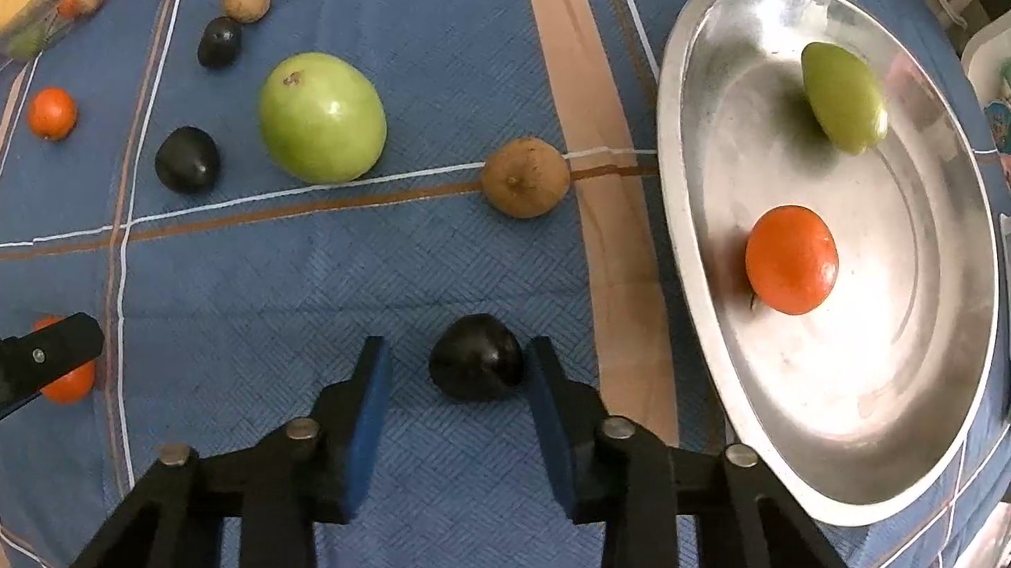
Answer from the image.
Along the camera's viewing axis, the dark plum at (x=475, y=367) is 0.11 m out.
